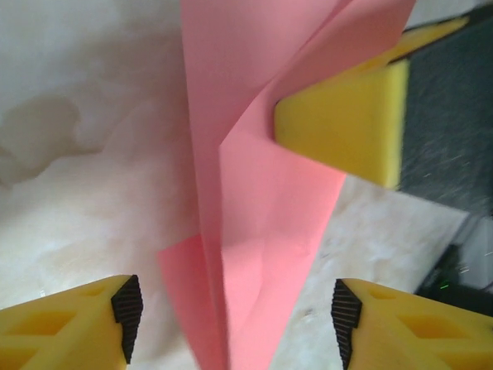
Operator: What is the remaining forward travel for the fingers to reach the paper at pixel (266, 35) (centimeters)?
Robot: Estimated 3.9 cm.
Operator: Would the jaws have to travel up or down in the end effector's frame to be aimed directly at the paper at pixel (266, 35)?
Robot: The gripper should go up.
